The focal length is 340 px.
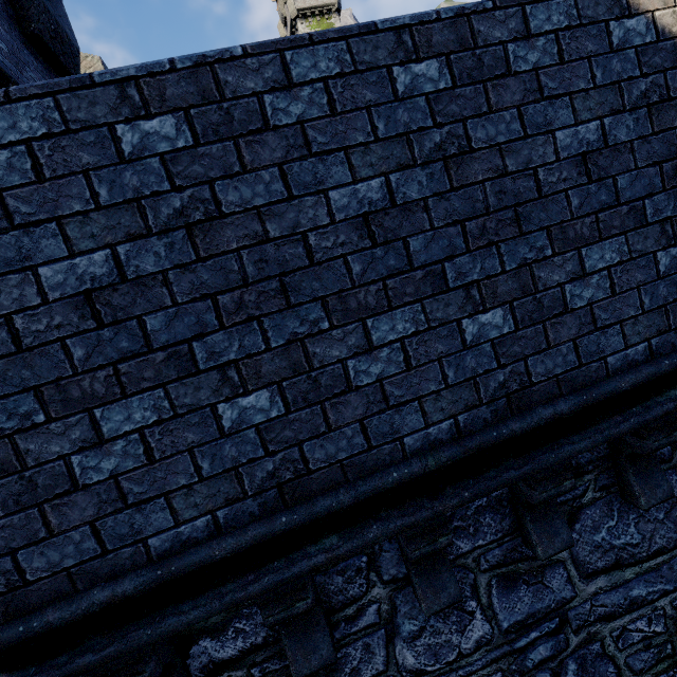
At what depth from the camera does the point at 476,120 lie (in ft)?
6.62

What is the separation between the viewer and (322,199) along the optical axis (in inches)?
74.0

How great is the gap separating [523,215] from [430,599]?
9.00 feet

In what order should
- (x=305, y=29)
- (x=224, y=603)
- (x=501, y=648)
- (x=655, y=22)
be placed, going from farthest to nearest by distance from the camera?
(x=305, y=29)
(x=501, y=648)
(x=655, y=22)
(x=224, y=603)

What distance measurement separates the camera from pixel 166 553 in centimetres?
183

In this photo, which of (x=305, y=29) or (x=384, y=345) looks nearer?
(x=384, y=345)

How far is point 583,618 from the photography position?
2965 millimetres

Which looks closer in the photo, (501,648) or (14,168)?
(14,168)

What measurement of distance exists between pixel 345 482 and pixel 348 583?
1153 millimetres

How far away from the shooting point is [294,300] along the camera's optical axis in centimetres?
188

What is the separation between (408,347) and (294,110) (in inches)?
57.3

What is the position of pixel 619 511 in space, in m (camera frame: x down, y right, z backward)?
(1.52, 2.47, -2.97)

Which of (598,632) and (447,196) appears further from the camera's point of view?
(598,632)

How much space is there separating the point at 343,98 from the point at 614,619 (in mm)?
4690

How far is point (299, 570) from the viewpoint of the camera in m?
2.03

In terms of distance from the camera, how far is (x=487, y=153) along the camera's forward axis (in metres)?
2.04

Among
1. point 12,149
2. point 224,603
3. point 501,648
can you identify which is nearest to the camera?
point 12,149

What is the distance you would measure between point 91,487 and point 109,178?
61.9 inches

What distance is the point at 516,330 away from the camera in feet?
7.02

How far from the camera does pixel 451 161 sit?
2002 mm

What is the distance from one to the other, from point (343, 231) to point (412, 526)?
1.87m

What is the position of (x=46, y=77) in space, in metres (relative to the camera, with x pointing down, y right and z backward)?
(-5.09, -5.70, -6.60)

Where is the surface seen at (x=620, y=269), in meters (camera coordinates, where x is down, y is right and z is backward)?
(-0.46, 1.88, -2.25)
